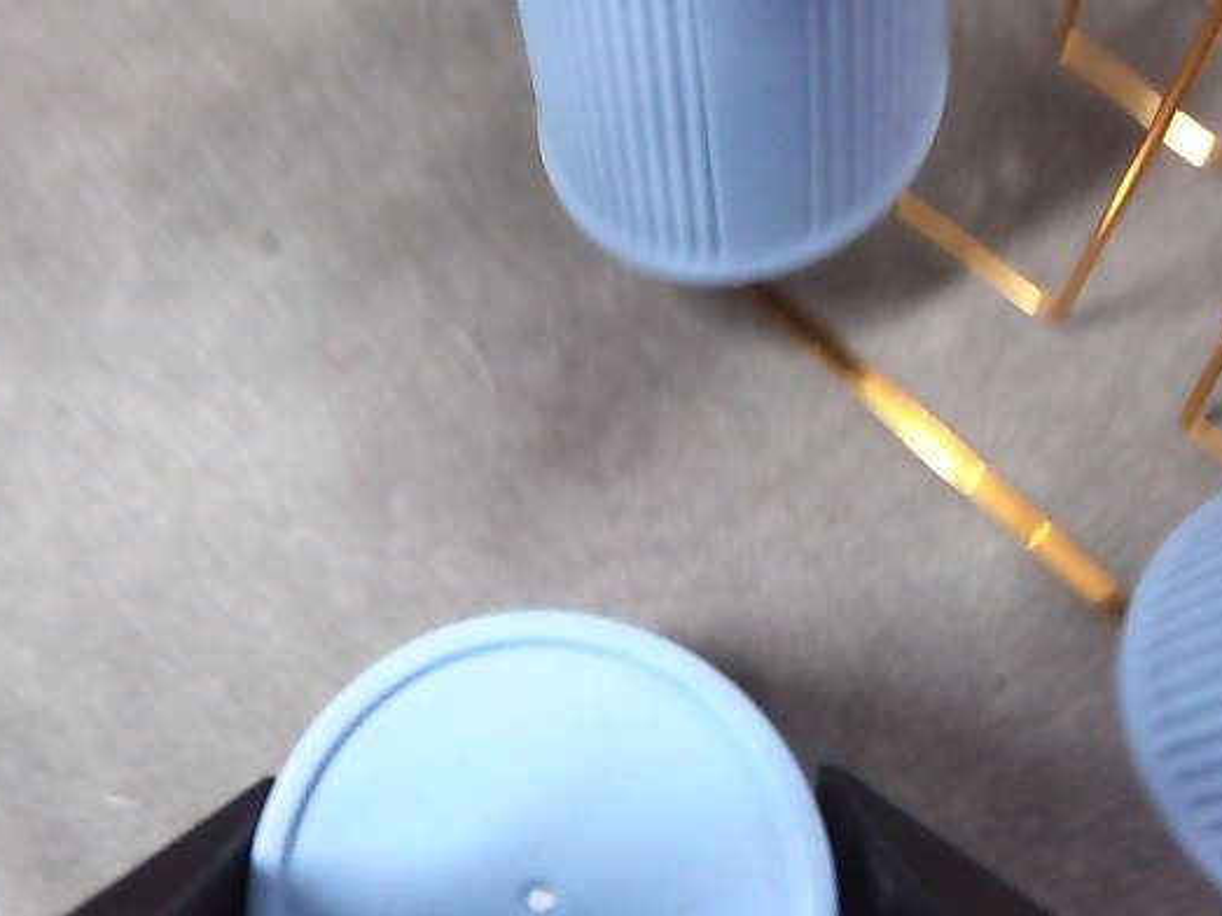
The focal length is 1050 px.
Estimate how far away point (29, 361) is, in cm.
29.5
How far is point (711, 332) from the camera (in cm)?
25.4
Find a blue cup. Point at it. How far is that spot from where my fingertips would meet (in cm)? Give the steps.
Where the fingertips would meet: at (554, 810), depth ≈ 12.3 cm
Blue cup: at (727, 139), depth ≈ 17.9 cm
Forward = object depth - fingertip depth = 17.9 - 12.3 = 5.6 cm
Right of the fingertips ≈ 3.0 cm
Down from the fingertips ≈ -10.1 cm
Straight-line distance = √(forward² + right² + down²) = √(5.6² + 3.0² + (-10.1)²) = 11.9 cm
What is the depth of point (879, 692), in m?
0.226
